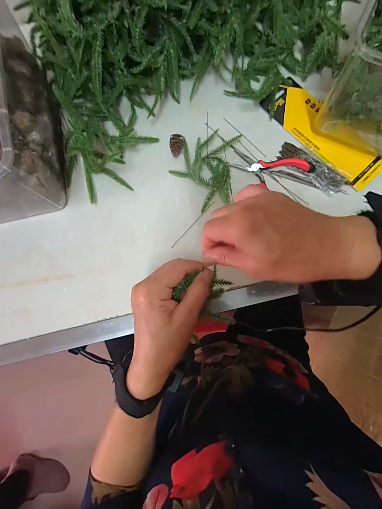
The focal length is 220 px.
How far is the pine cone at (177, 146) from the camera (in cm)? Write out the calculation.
Endpoints: (176, 133), (176, 158)
Real span ≈ 4.1 cm
Span in the image = 158 - 133 = 25 px
Depth = focal length × real span / span in the image = 220 × 4.1 / 25 = 36.1 cm
